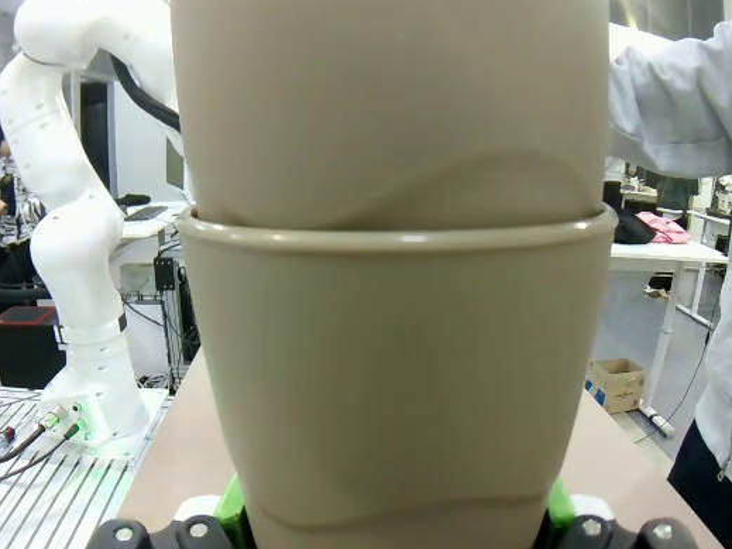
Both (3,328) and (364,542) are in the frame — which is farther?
(3,328)

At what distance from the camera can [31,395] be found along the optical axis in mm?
867

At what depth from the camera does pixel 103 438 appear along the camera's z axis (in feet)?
2.422

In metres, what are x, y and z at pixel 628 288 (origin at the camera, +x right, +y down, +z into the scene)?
(2.539, 0.102, 4.478)

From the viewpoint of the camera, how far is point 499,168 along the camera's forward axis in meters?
0.064

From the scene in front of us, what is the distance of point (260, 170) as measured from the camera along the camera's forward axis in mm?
67

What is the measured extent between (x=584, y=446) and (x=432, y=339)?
593mm

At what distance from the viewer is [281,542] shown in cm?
8.8

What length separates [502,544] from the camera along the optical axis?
3.38 inches

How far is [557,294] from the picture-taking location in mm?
70

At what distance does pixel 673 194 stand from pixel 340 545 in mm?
5240

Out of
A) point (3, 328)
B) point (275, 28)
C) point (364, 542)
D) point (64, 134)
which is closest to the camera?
point (275, 28)

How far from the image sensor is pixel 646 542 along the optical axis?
8.0cm

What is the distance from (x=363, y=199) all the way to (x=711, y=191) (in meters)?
5.626

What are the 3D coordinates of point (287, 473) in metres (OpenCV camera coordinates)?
(-0.013, 0.033, 0.080)

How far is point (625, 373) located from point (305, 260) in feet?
8.629

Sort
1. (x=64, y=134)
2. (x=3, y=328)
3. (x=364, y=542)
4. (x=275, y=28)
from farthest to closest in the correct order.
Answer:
1. (x=3, y=328)
2. (x=64, y=134)
3. (x=364, y=542)
4. (x=275, y=28)

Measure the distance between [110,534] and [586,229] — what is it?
100mm

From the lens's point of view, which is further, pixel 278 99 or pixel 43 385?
pixel 43 385

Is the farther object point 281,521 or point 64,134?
point 64,134

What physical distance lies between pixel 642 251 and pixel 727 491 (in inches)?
56.75

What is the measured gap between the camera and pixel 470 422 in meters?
0.073

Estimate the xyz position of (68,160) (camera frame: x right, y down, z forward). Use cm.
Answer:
(-42.9, -17.3, 63.9)
